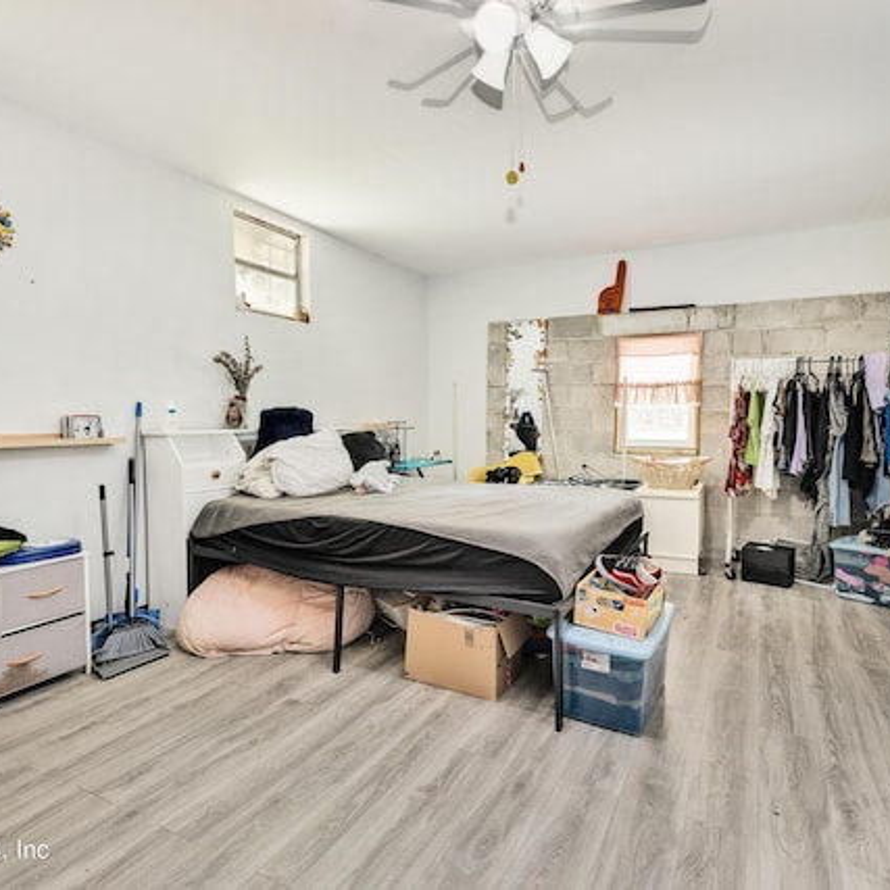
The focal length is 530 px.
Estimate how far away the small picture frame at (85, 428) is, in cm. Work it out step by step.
Edge pixels: (60, 427), (103, 426)
Actual size ~ 22.5 cm
Apparent size = sqrt((103 - 60)**2 + (427 - 426)**2) = 43 px
Distance = focal length * actual size / apparent size = 530 * 22.5 / 43 = 277.3 cm
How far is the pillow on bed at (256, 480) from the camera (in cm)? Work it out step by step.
Edge pixels: (236, 490), (280, 490)
Actual size ~ 26.8 cm
Apparent size = 280 - 236 = 44 px
Distance = focal length * actual size / apparent size = 530 * 26.8 / 44 = 322.8 cm
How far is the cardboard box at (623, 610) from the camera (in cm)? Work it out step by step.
Edge pixels: (573, 599), (663, 611)
Actual size ~ 37.6 cm
Apparent size = sqrt((663 - 573)**2 + (611 - 599)**2) = 91 px
Distance = focal length * actual size / apparent size = 530 * 37.6 / 91 = 219.0 cm
